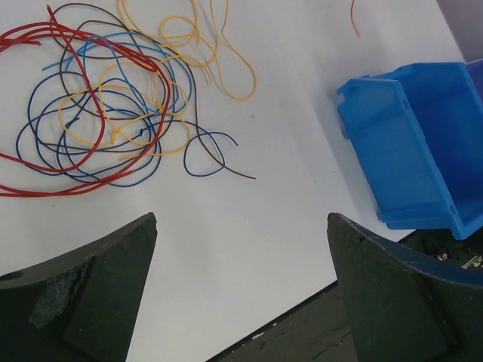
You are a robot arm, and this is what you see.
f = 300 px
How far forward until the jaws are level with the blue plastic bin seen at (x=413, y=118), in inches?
7.8 in

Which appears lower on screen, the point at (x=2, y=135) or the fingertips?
the fingertips

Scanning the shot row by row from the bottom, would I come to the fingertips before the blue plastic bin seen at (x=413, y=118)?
yes

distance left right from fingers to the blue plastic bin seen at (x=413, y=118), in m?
right: 0.204 m

